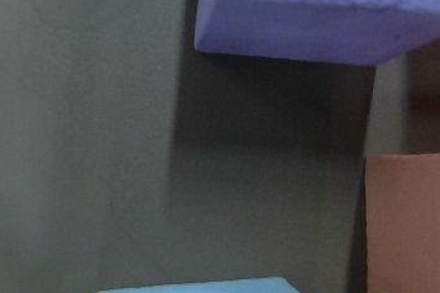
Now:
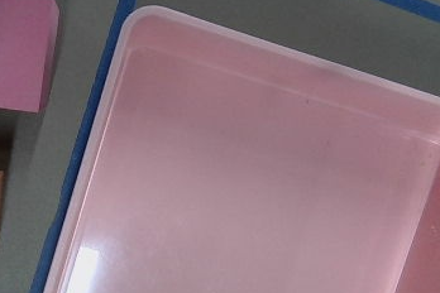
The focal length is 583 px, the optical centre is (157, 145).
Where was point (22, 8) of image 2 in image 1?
out of view
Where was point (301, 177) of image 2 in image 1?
out of view
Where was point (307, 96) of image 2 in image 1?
out of view
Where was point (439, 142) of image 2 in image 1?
out of view
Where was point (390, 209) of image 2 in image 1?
out of view
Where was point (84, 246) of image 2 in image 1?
out of view
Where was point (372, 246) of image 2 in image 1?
out of view
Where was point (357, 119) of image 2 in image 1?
out of view
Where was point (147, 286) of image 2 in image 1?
out of view
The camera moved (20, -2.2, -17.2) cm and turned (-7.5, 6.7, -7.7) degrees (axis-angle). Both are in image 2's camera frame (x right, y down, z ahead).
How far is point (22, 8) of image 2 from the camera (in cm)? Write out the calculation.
In image 1: out of view, so can't triangulate
Depth: about 29.7 cm
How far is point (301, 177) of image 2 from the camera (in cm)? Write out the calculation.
In image 1: out of view, so can't triangulate
Depth: about 38.4 cm
